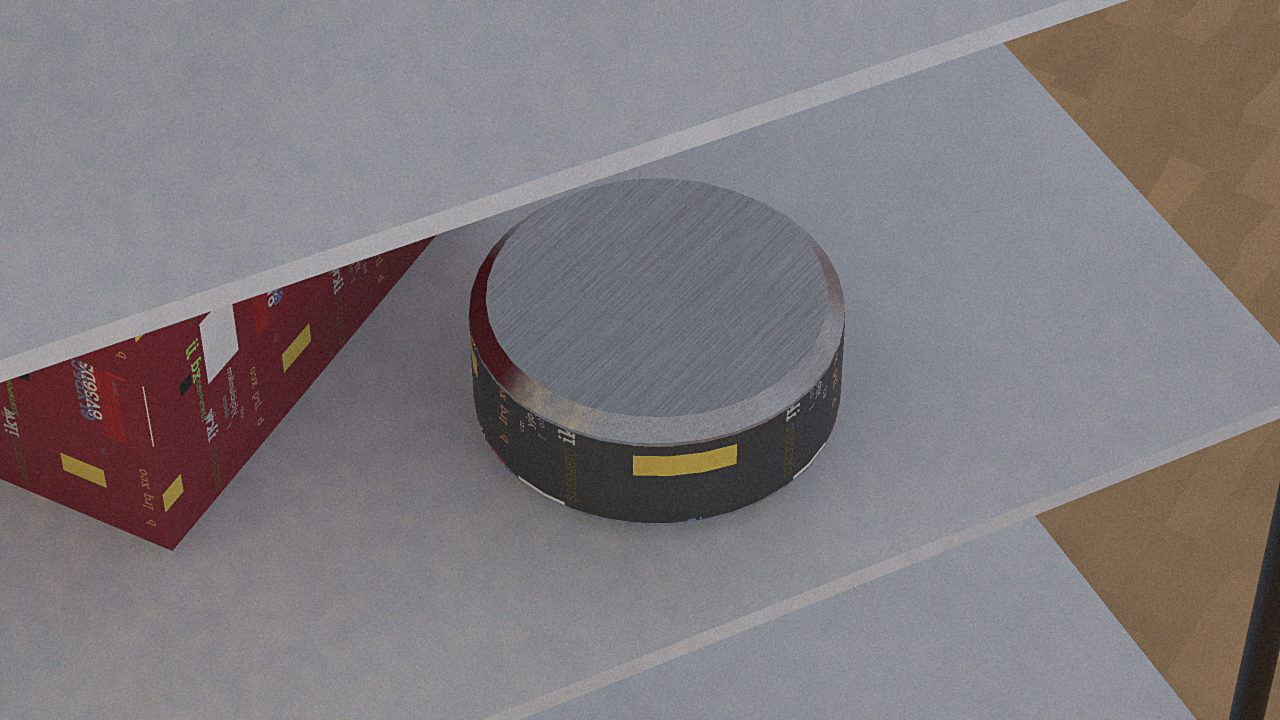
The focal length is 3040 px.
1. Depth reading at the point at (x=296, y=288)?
689 millimeters.
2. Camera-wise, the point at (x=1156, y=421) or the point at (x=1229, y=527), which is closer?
The point at (x=1156, y=421).
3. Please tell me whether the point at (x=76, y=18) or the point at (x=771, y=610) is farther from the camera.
The point at (x=771, y=610).
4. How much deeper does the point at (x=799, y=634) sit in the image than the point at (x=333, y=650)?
191 millimeters.
